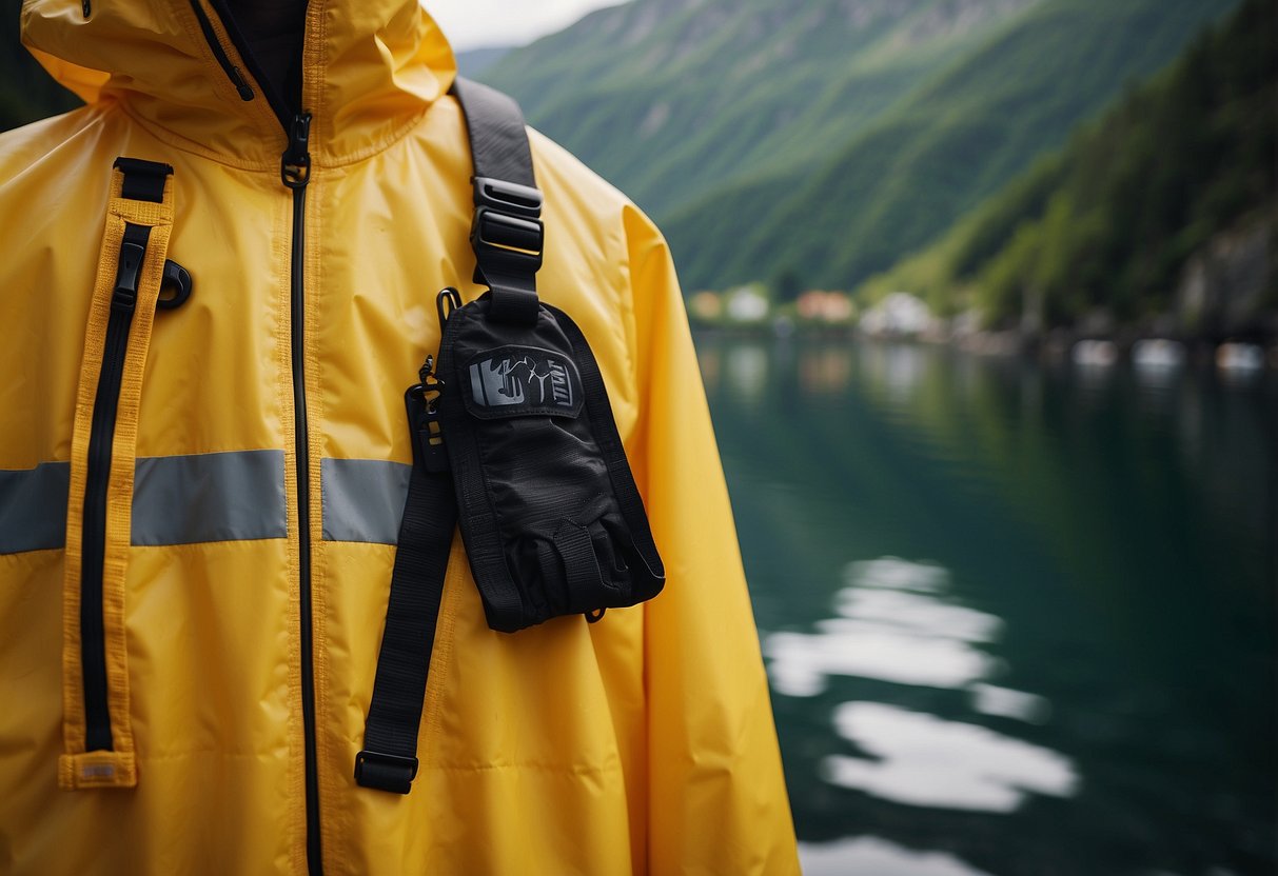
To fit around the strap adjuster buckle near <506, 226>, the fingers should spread 5 centimetres.
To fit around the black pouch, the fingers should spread 11 centimetres.
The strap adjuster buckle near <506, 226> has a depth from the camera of 98 centimetres.
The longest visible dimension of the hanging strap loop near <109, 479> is 40 centimetres.
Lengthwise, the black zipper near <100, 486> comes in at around 33 centimetres.
